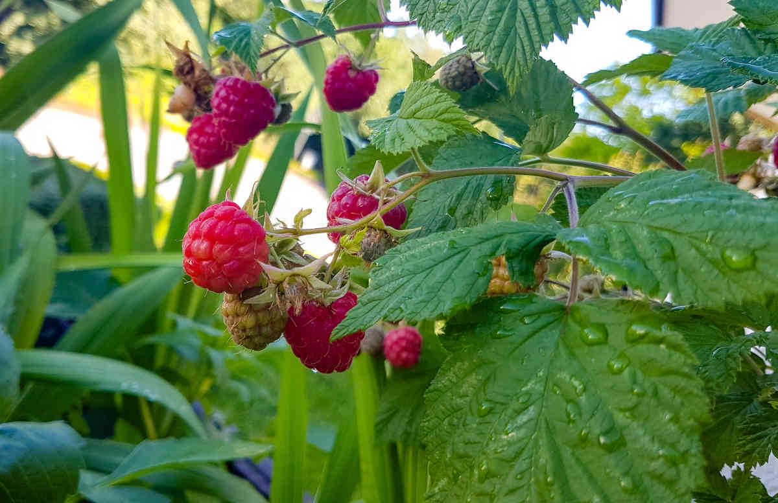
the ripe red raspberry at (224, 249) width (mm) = 19
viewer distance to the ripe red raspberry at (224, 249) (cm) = 16
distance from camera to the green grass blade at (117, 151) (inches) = 19
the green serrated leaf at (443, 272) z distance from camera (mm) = 148
